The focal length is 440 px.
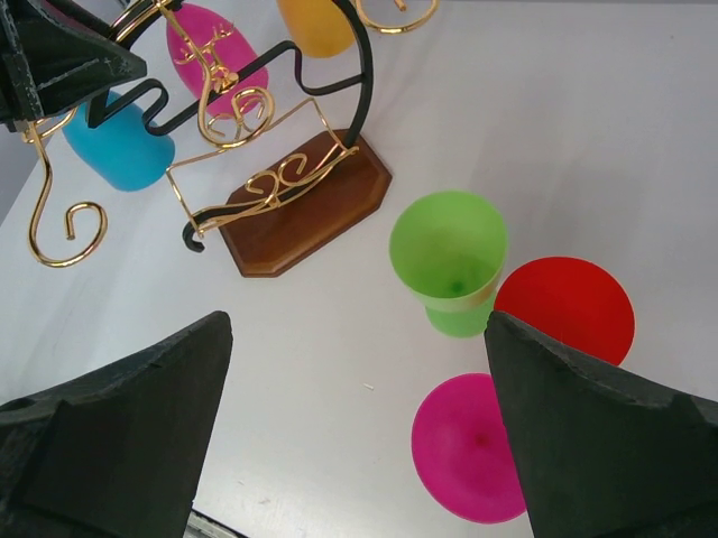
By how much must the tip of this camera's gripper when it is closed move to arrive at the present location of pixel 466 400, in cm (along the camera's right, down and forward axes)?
(6.9, 6.9, 13.3)

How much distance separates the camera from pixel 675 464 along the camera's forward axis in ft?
0.198

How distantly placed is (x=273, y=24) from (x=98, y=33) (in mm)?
469

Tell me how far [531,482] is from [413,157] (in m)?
0.469

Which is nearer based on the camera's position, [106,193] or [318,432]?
[318,432]

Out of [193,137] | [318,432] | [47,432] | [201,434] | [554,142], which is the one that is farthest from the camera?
[193,137]

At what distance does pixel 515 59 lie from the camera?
0.550 metres

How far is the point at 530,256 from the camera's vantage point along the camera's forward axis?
46.0 centimetres

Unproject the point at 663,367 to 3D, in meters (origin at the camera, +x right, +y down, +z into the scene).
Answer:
(0.274, 0.089, 0.394)

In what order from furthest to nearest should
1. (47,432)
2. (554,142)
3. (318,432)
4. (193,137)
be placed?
(193,137) → (554,142) → (318,432) → (47,432)

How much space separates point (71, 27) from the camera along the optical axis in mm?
256

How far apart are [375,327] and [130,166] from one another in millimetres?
299

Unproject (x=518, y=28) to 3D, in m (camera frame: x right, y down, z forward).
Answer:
(0.203, -0.313, 0.565)

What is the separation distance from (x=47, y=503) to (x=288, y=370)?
43.0 cm

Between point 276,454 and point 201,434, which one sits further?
point 276,454

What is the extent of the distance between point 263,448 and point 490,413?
0.276 meters

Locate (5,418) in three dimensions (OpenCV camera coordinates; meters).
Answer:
(-0.053, 0.022, 0.065)

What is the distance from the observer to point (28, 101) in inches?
9.99

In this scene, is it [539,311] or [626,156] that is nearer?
[539,311]

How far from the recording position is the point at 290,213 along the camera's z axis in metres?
0.537

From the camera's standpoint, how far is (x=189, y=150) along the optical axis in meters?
0.637

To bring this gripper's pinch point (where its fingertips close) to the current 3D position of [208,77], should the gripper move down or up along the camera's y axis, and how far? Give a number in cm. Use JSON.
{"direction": "up", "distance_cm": 16.6}

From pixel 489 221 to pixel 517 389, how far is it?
218 millimetres

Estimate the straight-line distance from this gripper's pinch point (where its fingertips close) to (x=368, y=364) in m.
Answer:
0.326

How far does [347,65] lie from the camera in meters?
0.617

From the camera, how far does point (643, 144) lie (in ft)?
1.541

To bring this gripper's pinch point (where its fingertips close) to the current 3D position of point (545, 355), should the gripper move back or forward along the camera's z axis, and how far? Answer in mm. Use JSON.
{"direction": "back", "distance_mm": 47}
